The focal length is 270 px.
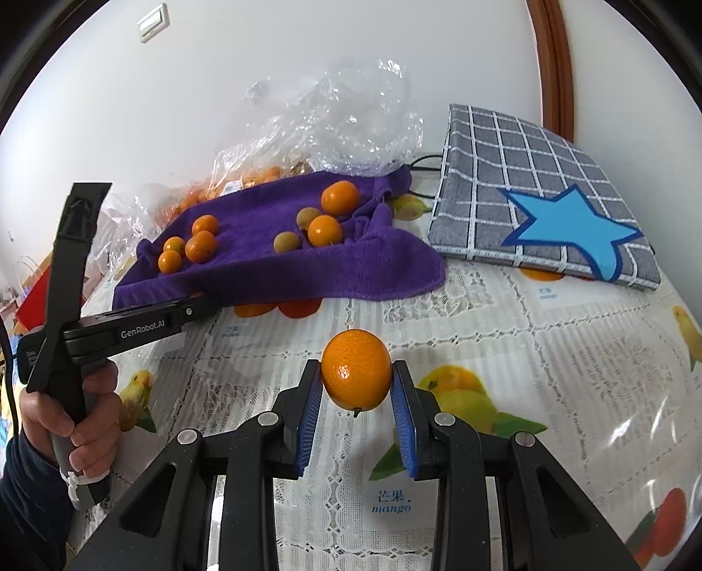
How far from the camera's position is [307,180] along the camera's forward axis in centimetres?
34.6

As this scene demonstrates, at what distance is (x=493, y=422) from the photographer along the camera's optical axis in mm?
116

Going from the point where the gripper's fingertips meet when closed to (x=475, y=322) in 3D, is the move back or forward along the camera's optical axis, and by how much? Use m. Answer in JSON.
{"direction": "forward", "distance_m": 0.035}

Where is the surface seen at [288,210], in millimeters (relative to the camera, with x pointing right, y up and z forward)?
(-89, 118, 337)

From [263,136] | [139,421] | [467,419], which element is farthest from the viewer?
[263,136]

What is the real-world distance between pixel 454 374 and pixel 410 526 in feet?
0.29

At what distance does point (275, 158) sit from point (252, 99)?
0.415 feet

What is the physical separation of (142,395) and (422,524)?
22.4cm

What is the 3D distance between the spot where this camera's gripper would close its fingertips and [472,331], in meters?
0.08

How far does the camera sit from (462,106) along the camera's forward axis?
326mm

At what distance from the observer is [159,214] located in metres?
0.40

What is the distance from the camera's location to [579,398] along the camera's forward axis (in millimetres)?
108

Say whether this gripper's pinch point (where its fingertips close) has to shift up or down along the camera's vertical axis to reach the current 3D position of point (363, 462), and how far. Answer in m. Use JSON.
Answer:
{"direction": "down", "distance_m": 0.043}

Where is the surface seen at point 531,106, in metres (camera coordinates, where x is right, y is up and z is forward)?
(0.367, 0.404, 0.364)

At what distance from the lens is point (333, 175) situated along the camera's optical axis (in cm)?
32.9

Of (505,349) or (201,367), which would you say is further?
(201,367)

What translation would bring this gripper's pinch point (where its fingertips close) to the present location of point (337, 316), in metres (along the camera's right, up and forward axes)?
(-0.014, 0.024, 0.065)

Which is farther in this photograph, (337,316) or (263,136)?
(263,136)

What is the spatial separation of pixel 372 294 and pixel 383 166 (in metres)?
0.18

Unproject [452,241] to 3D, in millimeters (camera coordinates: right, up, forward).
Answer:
(76, 46, 200)

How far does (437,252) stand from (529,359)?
0.344 ft

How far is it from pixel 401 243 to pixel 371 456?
137 millimetres

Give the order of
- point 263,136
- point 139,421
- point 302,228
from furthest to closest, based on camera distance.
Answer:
point 263,136 → point 302,228 → point 139,421

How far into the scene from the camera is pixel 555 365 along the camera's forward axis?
0.13 meters

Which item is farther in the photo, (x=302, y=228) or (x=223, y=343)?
(x=302, y=228)

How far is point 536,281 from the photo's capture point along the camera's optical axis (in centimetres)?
17.6

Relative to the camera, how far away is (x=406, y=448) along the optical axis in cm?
7.2
